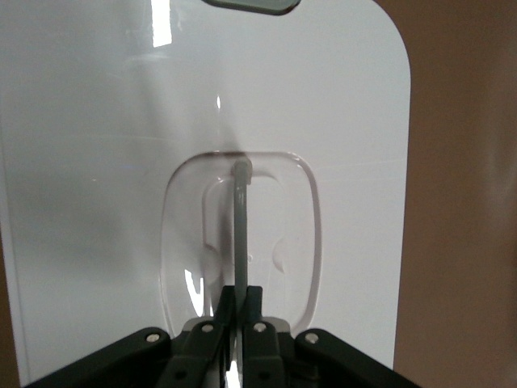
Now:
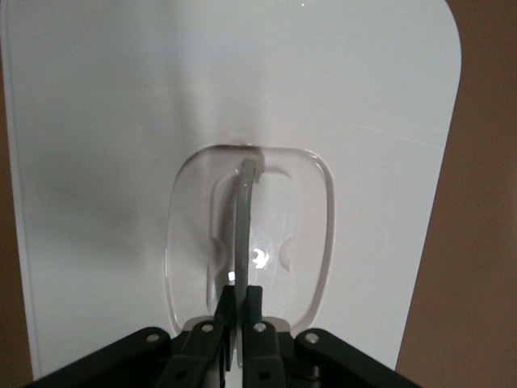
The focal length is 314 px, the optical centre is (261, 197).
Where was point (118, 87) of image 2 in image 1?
[110, 126]
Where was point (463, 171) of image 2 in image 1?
[434, 155]
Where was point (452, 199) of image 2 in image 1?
[427, 181]
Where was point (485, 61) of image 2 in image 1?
[440, 52]
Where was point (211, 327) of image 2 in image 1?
on the gripper
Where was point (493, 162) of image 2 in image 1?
[461, 143]
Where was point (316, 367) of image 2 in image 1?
on the gripper
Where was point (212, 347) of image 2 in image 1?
on the gripper
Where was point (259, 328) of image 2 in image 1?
on the gripper
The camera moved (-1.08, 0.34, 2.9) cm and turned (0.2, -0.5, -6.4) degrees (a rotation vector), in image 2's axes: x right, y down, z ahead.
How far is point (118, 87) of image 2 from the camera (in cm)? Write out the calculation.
Match in image 1: (110, 126)
Lens distortion: small
With the camera's turn undone = (110, 126) rotated by (-0.2, 0.5, 6.4) degrees = (122, 111)
Parallax in y = 111 - 87 = 24 px
Pixels from centre = 111 - 197 = -86 px
Depth = (focal length · move down - pixels from centre · move ahead) / parallax = (314 · 0.34 - (-86) · 2.9) / 24 = (106.76 - (-249.4)) / 24 = 356.16 / 24 = 14.8 cm
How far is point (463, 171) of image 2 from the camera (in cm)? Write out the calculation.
Match in image 1: (434, 155)
Lens distortion: small
With the camera's turn undone = (434, 155) rotated by (-0.2, 0.5, 6.4) degrees = (441, 176)
Parallax in x = 441 - 463 = -22 px
Pixels from centre = 441 - 261 = 180 px
Depth = (focal length · move right - pixels from centre · move ahead) / parallax = (314 · (-1.08) - 180 · 2.9) / (-22) = (-339.12 - 522) / (-22) = -861.12 / (-22) = 39.1 cm
